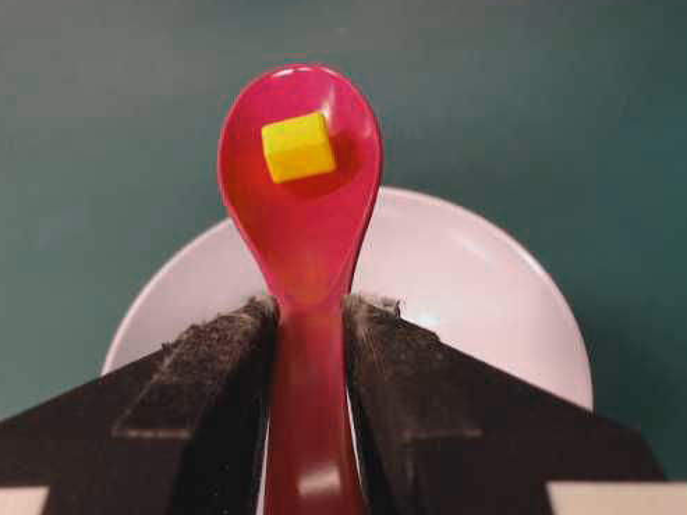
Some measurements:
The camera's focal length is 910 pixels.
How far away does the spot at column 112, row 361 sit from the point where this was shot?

It's about 29.8 centimeters away.

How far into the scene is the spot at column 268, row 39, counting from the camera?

About 45.9 centimeters from the camera.

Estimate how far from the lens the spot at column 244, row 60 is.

45.3 centimeters from the camera.

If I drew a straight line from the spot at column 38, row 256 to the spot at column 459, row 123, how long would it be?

I'd say 19.7 centimeters.

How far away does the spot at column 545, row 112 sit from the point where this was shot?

The camera is 40.6 centimeters from the spot at column 545, row 112.

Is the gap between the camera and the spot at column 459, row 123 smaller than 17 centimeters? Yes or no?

no

